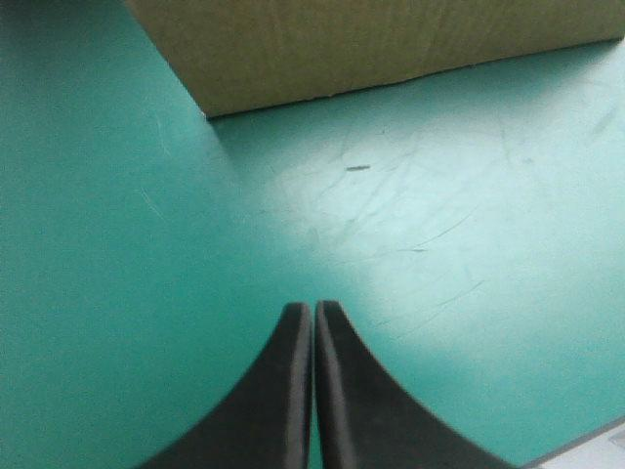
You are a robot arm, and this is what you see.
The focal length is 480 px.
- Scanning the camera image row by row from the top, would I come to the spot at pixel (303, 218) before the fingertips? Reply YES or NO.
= YES
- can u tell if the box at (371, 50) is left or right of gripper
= right
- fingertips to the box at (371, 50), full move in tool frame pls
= 2.2 cm to the right / 6.4 cm up / 8.2 cm forward
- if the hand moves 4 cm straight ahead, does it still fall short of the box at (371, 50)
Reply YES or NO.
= YES
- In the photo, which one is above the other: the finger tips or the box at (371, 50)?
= the box at (371, 50)
